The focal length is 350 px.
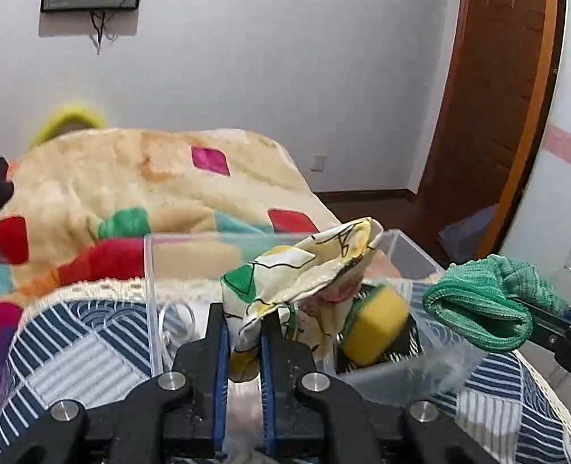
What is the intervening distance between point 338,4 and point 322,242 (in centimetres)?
178.3

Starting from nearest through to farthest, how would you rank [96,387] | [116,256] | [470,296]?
[470,296] < [96,387] < [116,256]

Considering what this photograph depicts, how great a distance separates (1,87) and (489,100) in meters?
2.468

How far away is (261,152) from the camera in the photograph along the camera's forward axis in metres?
0.858

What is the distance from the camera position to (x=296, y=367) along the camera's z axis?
9.0cm

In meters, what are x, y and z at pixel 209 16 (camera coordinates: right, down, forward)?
(-0.297, -0.910, 1.251)

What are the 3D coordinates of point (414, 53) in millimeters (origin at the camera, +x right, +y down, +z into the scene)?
(817, -1077, 1843)

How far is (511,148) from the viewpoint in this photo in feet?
5.389

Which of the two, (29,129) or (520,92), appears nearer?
(29,129)

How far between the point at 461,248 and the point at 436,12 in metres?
1.466

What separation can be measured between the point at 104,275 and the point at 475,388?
455 mm

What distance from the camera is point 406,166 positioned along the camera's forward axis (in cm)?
231.5

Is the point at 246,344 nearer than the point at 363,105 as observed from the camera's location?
Yes

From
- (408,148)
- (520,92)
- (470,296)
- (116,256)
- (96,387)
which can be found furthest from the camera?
(408,148)

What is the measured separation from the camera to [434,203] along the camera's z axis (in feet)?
7.307

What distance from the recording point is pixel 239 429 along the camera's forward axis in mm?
171

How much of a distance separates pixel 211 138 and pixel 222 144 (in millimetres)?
32

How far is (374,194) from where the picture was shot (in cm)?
229.2

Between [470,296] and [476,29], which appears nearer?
[470,296]

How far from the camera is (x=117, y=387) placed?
0.207 meters

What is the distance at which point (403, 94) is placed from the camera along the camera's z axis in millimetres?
1970

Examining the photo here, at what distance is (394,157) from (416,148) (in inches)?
8.63

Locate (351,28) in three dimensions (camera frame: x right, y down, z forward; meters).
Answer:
(0.371, -1.050, 1.579)
